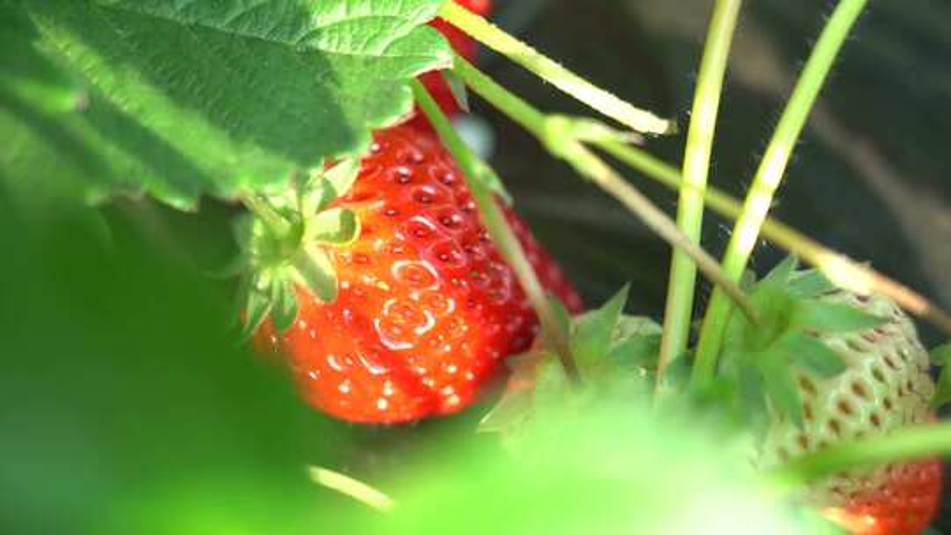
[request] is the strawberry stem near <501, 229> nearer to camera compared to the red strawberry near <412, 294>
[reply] yes
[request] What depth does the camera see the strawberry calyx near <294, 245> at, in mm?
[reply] 253 millimeters or so.
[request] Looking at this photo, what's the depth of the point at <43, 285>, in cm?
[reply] Approximately 12 centimeters.
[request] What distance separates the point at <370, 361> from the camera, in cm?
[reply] About 27 centimeters.
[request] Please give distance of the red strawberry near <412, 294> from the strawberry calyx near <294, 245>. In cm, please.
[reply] About 2 centimeters apart.
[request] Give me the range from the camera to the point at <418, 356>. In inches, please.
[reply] The camera is 11 inches from the point at <418, 356>.
